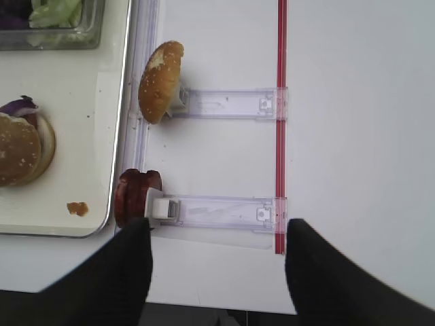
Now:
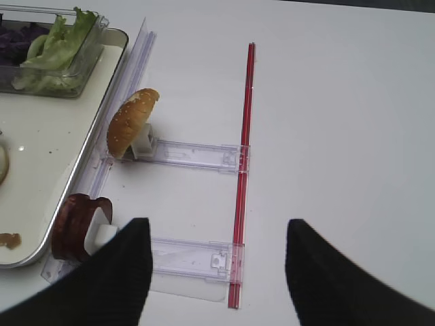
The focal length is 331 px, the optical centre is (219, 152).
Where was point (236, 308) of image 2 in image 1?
[282, 253]
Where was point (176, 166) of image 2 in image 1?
[212, 118]
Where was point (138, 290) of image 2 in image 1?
on the gripper
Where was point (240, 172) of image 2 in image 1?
[278, 119]
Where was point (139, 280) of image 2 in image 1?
on the gripper
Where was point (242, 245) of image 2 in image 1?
[285, 198]
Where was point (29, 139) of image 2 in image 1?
[64, 104]
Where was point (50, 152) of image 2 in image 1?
[88, 116]
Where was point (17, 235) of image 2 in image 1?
[83, 203]
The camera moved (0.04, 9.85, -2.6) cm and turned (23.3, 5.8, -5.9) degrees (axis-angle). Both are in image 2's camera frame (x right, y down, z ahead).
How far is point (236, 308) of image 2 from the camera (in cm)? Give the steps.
Match in image 1: (282, 253)
Lens distortion: small
Corrected for the turn = (282, 253) rotated by (-23.3, -5.8, 5.9) degrees = (238, 435)
Parallax in y = 435 - 308 = 127 px
Pixels from centre = 435 - 152 = 283 px
Depth = (focal length · move down - pixels from centre · move ahead) / parallax = (331 · 9.85 - 283 · (-2.6)) / 127 = (3260.35 - (-735.8)) / 127 = 3996.15 / 127 = 31.5 cm
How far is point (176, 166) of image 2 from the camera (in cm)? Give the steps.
Match in image 1: (212, 118)
Lens distortion: small
Corrected for the turn = (212, 118) rotated by (-23.3, -5.8, 5.9) degrees = (173, 254)
Parallax in y = 254 - 166 = 88 px
Pixels from centre = 254 - 152 = 102 px
Depth = (focal length · move down - pixels from centre · move ahead) / parallax = (331 · 9.85 - 102 · (-2.6)) / 88 = (3260.35 - (-265.2)) / 88 = 3525.55 / 88 = 40.1 cm
